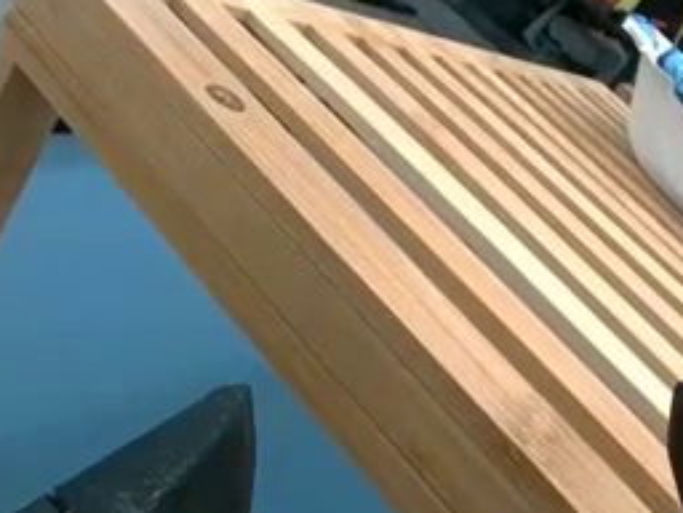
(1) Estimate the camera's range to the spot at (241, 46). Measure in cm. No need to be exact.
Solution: roughly 20 cm
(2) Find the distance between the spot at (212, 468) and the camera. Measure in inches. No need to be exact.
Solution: roughly 3 in
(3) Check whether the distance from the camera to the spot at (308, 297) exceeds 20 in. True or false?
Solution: false
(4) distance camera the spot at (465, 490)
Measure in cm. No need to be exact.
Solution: roughly 15 cm
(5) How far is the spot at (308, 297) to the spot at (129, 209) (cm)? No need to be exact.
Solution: roughly 32 cm
